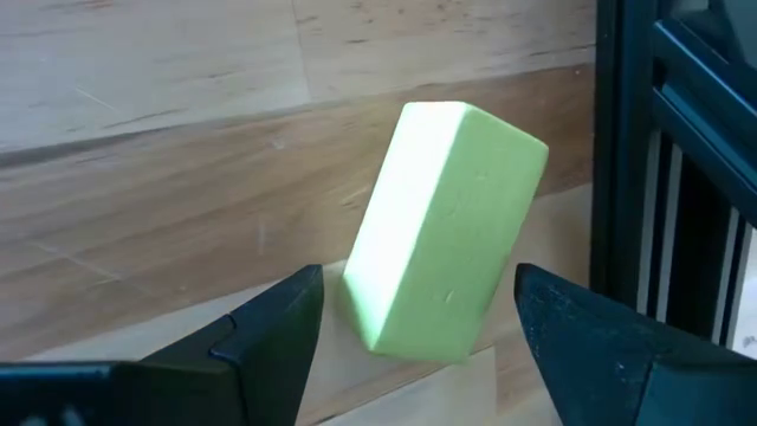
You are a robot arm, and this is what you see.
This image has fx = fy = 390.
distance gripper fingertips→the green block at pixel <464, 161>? Approximately 4 centimeters.
